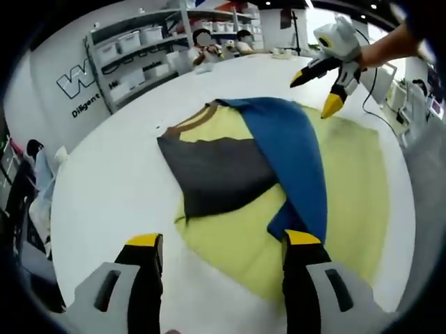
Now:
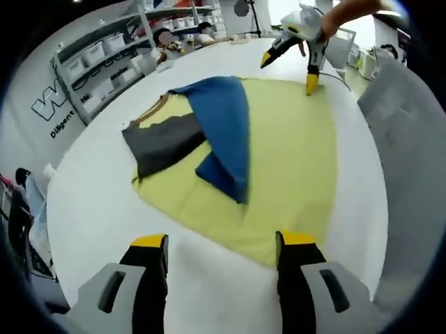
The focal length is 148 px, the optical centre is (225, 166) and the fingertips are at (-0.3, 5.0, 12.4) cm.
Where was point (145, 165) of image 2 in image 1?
[195, 201]
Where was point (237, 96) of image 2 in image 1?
[307, 130]
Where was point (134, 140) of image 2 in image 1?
[176, 156]
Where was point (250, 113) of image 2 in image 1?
[321, 154]
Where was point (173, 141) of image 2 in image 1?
[233, 175]
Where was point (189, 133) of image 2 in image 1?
[254, 169]
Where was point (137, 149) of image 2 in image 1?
[182, 175]
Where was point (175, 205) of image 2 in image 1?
[240, 267]
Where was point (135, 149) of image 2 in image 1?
[178, 174]
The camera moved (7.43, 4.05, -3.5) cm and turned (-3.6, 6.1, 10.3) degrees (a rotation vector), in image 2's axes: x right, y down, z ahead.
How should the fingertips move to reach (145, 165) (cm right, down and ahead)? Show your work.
Same point in image 1: (195, 201)
Lens distortion: too large to triangulate
Depth ≈ 19.8 cm
Right of the camera ≈ -12.0 cm
Down from the camera ≈ -0.2 cm
Offset = (right, down, depth) - fingertips = (-12.0, -0.2, 19.8) - (-0.3, 5.0, 12.4) = (-11.7, -5.2, 7.4) cm
Would the fingertips close on that exact spot? no
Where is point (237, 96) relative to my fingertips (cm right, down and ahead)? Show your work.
Same point in image 1: (307, 130)
Lens distortion: too large to triangulate
Depth ≈ 26.2 cm
Right of the camera ≈ 2.3 cm
Down from the camera ≈ -13.6 cm
Offset = (right, down, depth) - fingertips = (2.3, -13.6, 26.2) - (-0.3, 5.0, 12.4) = (2.6, -18.6, 13.8) cm
Would the fingertips close on that exact spot? no
